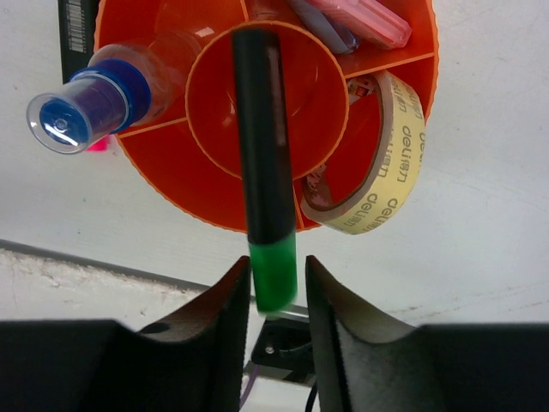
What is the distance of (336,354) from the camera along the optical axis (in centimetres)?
6.3

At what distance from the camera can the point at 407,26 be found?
15.0cm

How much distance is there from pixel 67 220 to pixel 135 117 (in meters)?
0.221

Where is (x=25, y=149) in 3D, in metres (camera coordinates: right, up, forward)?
(-0.196, 0.047, 0.256)

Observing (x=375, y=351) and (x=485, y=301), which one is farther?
(x=485, y=301)

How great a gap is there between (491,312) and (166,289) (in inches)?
13.53

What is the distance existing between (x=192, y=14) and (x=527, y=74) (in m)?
0.229

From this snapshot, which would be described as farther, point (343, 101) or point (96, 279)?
point (96, 279)

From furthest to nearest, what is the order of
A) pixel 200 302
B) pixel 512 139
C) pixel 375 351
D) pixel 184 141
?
pixel 512 139
pixel 184 141
pixel 200 302
pixel 375 351

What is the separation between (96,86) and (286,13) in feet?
0.342

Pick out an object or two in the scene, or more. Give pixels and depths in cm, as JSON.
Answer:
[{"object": "pink marker", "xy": [364, 19], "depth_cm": 14.5}, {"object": "blue-capped marker", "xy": [86, 107], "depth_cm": 9.2}, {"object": "cream tape roll", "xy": [381, 164], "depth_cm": 12.8}, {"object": "green cap", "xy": [274, 276], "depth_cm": 12.9}, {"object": "round orange organiser", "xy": [154, 177], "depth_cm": 17.3}]

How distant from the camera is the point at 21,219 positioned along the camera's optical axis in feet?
0.945

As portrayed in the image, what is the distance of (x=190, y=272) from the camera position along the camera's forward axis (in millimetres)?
323

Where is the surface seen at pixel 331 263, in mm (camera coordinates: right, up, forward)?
(48, -49, 321)

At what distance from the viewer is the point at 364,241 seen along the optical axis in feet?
1.012

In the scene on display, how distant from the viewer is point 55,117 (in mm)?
89

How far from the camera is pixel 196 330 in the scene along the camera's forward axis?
68 mm

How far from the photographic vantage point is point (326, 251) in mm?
313
